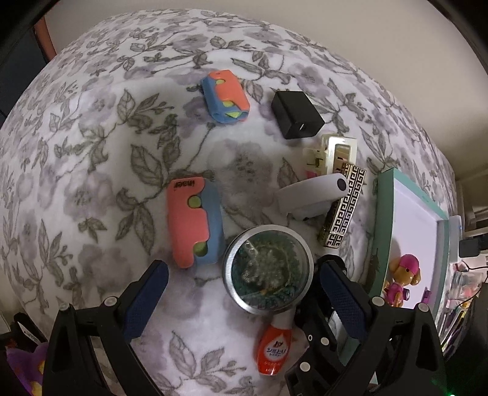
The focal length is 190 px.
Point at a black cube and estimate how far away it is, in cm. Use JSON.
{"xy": [296, 114], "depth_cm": 16.4}
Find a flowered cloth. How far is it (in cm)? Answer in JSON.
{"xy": [91, 171], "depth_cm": 14.8}
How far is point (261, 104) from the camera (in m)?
0.194
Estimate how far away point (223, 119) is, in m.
0.177
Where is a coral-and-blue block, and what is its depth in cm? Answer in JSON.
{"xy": [194, 222], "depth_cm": 13.8}
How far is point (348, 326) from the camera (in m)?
0.068
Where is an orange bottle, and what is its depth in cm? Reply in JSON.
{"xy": [273, 350], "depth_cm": 12.7}
